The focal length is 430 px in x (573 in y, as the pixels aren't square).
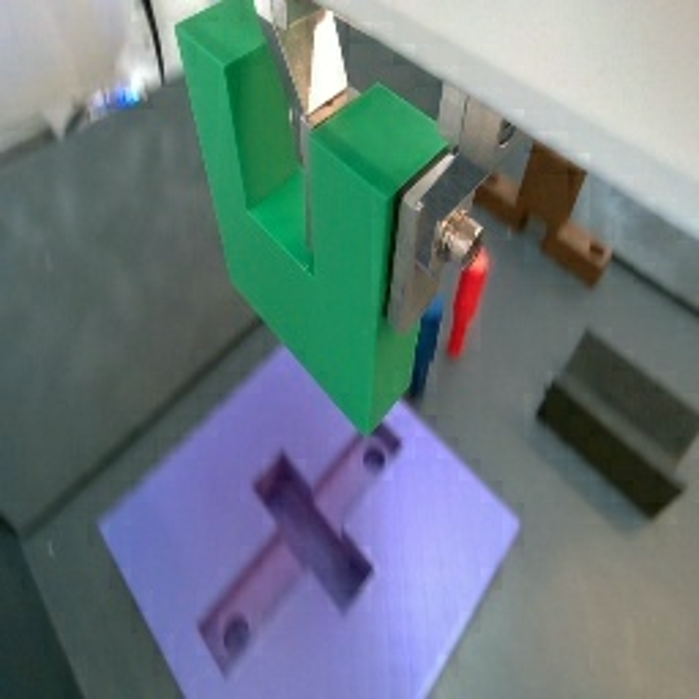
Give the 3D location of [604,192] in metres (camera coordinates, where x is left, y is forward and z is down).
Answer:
(-0.342, 0.549, -0.156)

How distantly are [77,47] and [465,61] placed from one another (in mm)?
887

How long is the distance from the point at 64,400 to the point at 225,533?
0.189 meters

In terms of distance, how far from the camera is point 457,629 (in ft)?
0.957

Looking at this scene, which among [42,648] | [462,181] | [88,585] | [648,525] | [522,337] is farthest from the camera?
[522,337]

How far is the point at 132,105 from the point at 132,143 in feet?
0.090

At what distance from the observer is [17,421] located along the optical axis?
36.5cm

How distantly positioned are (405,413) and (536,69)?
31.6 cm

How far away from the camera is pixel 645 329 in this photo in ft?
1.611

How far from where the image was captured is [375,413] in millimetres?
181

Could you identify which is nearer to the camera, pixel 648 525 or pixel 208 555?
pixel 208 555

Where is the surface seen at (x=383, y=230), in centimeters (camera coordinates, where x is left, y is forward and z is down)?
(-1.2, 12.0, -2.6)

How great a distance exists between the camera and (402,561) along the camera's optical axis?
313 mm

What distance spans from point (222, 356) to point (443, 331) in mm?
248

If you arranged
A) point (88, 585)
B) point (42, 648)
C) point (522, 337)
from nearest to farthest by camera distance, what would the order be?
1. point (42, 648)
2. point (88, 585)
3. point (522, 337)

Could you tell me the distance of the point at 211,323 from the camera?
45.7 centimetres

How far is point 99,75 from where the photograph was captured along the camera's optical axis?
0.766 m

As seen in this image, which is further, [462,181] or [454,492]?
[454,492]

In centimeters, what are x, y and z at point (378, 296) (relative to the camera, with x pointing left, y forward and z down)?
(-1.2, 13.7, -1.3)

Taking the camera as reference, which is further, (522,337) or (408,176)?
(522,337)

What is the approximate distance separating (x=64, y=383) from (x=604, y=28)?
1.435 ft

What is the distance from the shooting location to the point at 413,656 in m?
0.284

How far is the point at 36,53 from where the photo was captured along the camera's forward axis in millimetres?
699
